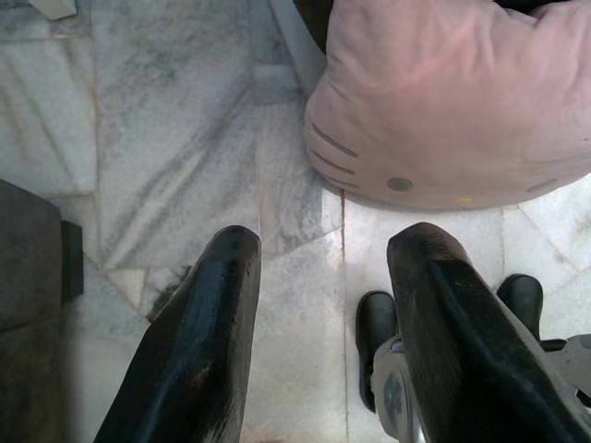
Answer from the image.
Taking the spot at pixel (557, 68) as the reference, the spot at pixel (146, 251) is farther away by twelve inches.
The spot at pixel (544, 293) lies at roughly twenty-four inches from the camera.
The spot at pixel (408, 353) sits three inches from the camera.
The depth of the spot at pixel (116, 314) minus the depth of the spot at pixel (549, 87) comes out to twelve inches.
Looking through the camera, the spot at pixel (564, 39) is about thirteen inches away.
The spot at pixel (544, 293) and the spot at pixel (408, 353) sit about twenty-six inches from each other.
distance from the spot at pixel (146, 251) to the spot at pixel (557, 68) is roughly twenty-four inches
